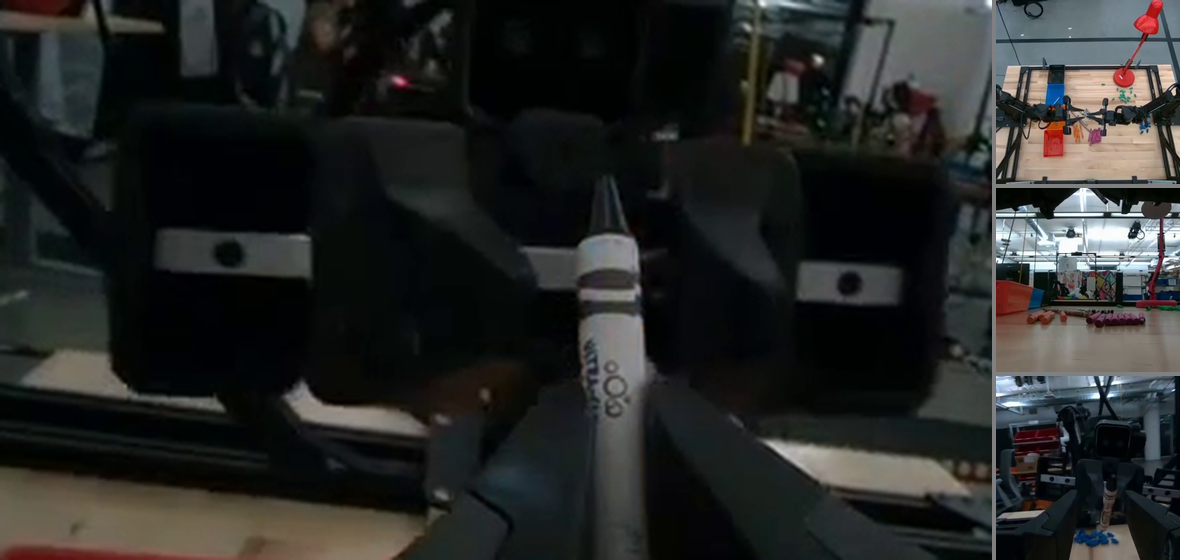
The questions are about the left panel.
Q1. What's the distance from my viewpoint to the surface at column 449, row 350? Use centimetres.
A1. Roughly 14.4 centimetres from the viewpoint.

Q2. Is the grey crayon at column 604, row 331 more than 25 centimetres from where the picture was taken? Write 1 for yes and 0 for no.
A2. 0

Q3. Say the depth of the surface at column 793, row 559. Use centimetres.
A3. 6.3 centimetres, roughly.

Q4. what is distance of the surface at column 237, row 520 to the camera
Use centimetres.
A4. I'd say 52.2 centimetres.

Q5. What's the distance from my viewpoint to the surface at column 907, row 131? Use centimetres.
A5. The surface at column 907, row 131 sits about 479.2 centimetres away.

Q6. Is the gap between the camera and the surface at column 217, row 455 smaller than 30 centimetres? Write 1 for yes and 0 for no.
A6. 0

